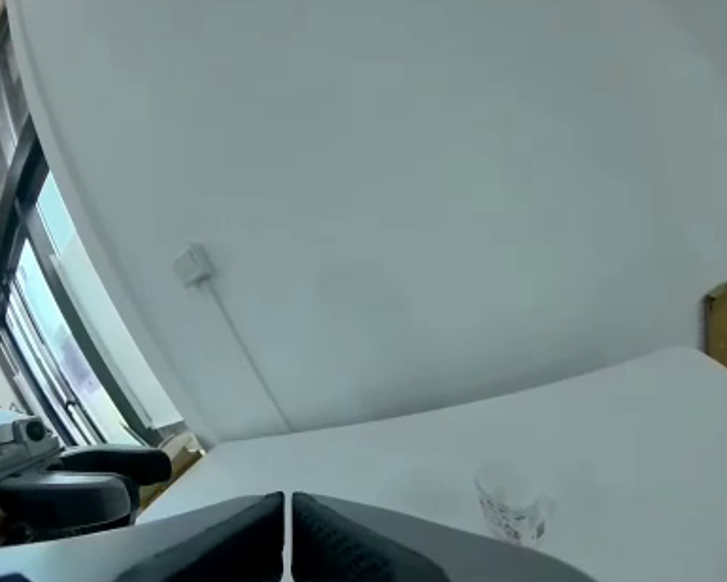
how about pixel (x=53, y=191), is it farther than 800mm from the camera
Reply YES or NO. YES
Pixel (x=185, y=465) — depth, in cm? 63.7cm
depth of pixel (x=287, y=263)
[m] 0.604m
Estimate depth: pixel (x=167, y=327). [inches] 26.9in
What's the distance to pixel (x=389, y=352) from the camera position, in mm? 605mm
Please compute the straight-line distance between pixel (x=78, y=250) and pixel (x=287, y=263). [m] 1.433m
